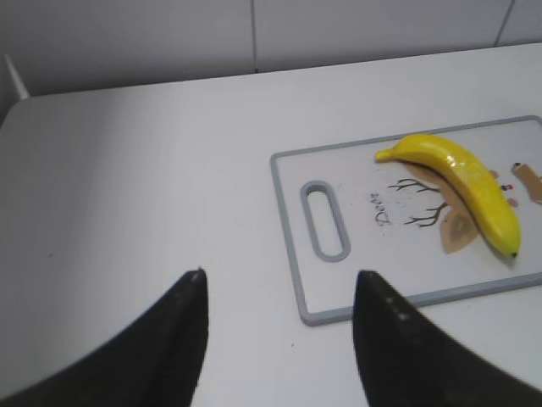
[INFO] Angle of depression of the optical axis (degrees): 51 degrees
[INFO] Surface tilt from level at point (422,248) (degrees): 1 degree
